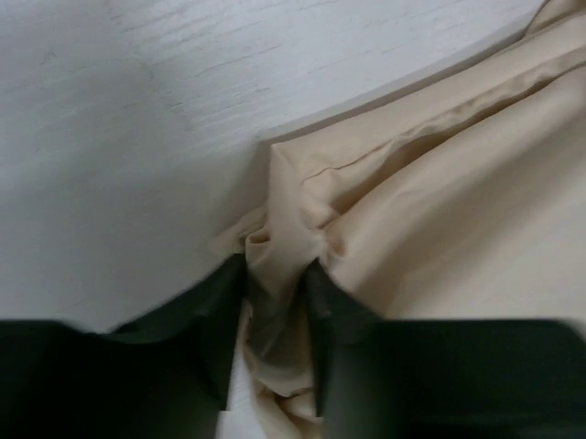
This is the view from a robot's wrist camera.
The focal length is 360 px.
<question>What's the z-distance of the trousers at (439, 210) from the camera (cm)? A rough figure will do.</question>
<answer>18 centimetres</answer>
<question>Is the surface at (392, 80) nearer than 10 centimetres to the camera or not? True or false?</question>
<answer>False</answer>
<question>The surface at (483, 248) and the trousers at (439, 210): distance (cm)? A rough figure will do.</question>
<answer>4 centimetres</answer>
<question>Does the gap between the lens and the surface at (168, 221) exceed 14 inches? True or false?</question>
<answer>False</answer>
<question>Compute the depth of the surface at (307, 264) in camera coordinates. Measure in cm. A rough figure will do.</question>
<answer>13 centimetres</answer>
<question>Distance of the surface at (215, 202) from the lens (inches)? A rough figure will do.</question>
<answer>6 inches</answer>
